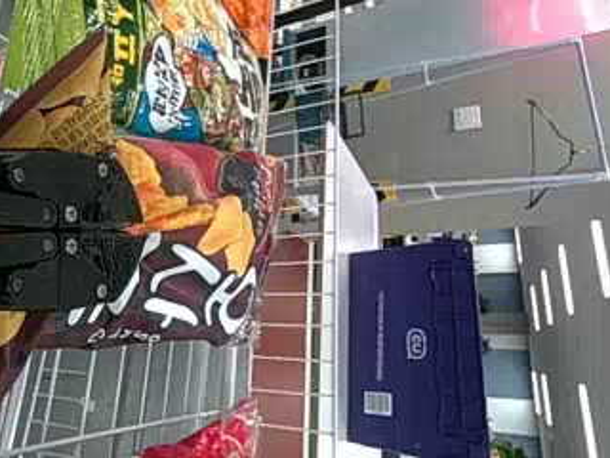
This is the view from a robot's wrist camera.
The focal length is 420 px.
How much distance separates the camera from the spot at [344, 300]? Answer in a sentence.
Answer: From where the picture was taken, the spot at [344, 300] is about 3.7ft away.
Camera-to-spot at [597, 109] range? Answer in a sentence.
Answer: The distance between the lens and the spot at [597, 109] is 6.1ft.
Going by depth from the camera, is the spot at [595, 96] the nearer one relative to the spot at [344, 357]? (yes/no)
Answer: no
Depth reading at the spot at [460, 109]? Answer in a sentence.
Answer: The estimated depth of the spot at [460, 109] from the camera is 6.9ft.
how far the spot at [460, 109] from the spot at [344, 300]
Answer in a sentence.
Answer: The direct distance between the spot at [460, 109] and the spot at [344, 300] works out to 4.7ft.
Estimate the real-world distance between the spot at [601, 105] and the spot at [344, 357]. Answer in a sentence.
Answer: A straight line from the spot at [601, 105] to the spot at [344, 357] would be 5.5ft long.
